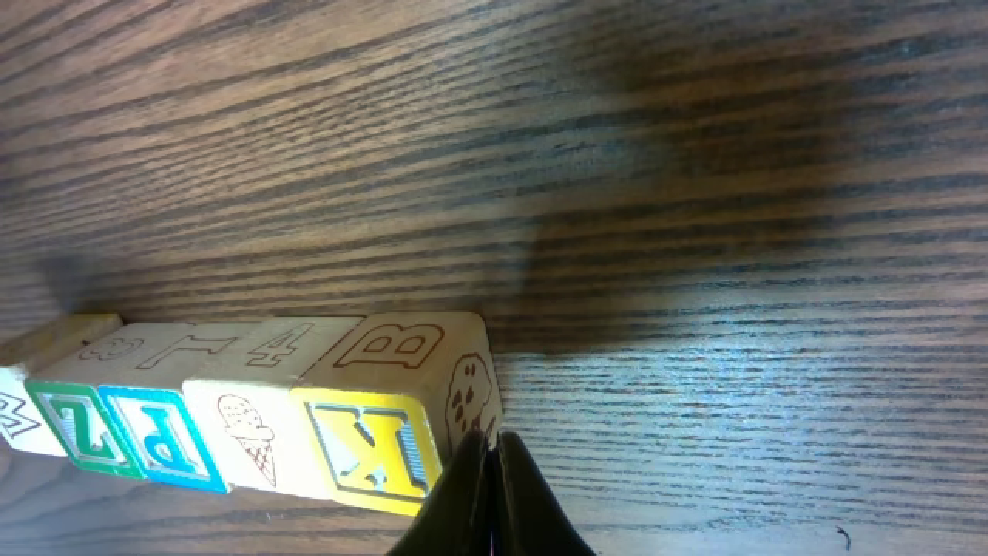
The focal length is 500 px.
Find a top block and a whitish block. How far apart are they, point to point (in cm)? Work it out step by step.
Top block: at (395, 393), depth ≈ 8.5 cm
Whitish block: at (238, 400), depth ≈ 9.9 cm
Offset across the image ≈ 3.4 cm
Depth offset = 9.9 - 8.5 = 1.4 cm
Distance = √(offset across the image² + depth offset²) = √(3.4² + 1.4²) = 3.7 cm
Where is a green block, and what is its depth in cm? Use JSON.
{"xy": [67, 402], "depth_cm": 12.4}
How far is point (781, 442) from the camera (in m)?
0.098
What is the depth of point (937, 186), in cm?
7.3
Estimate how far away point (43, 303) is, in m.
0.166
